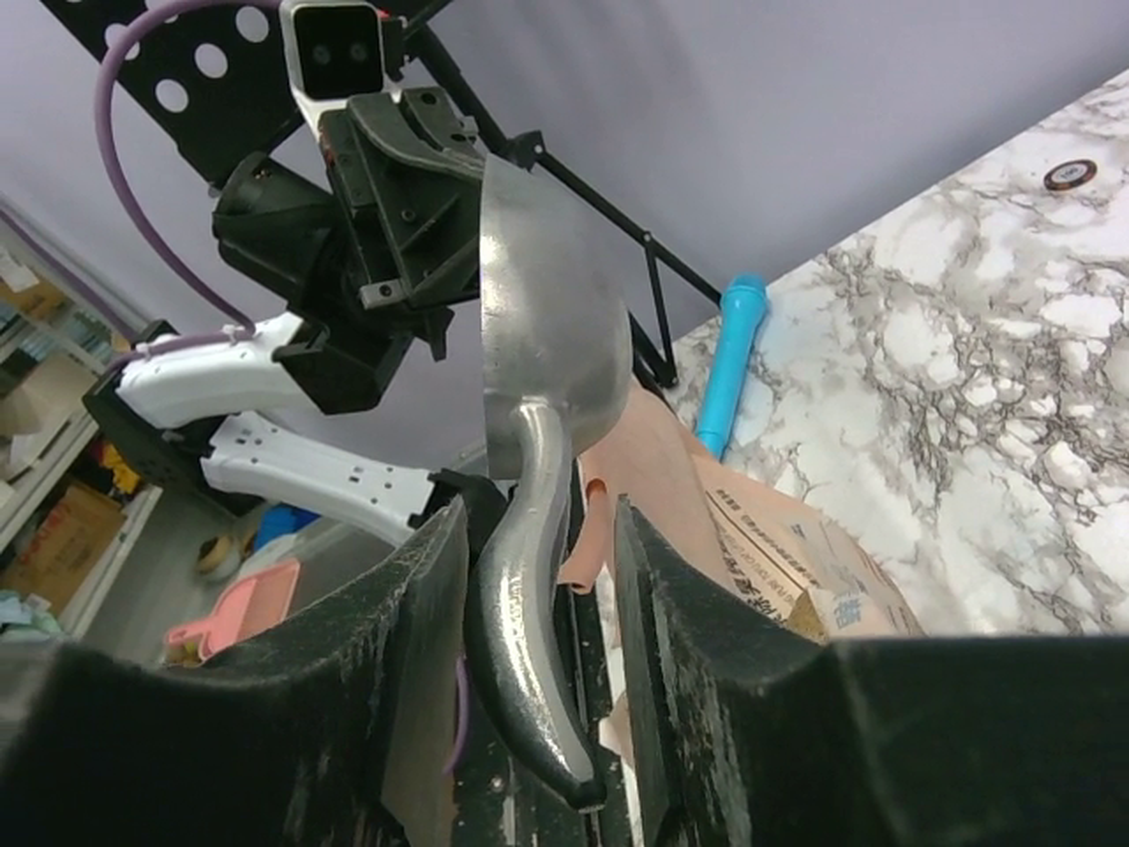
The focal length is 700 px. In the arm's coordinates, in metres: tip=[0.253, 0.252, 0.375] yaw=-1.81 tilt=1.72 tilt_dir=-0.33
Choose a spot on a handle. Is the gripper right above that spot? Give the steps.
Handle: pixel (531, 532)
Where the gripper would land: (540, 518)
Error right in the image ≈ 0.003 m
Error up in the image ≈ -0.011 m
Image right, in the arm's axes = (cos(yaw), sin(yaw)) = (cos(-1.81), sin(-1.81)) = (-0.237, -0.972)
Image up, in the arm's axes = (-sin(yaw), cos(yaw)) = (0.972, -0.237)
Move = error right · image right + error up · image up = 0.003 · (-0.237, -0.972) + (-0.011) · (0.972, -0.237) = (-0.011, 0.000) m
Target = tip + move = (0.253, 0.252) + (-0.011, 0.000) = (0.242, 0.252) m
Length of the move = √((-0.011)² + 0.000²) = 0.011 m
Lined up (within 0.02 m)? 0.011 < 0.02, so yes
